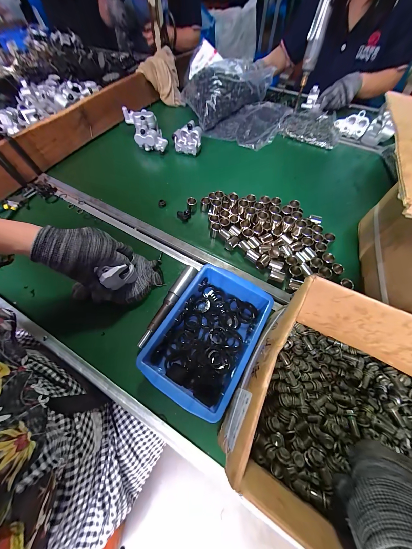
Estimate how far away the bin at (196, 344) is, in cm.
31.9
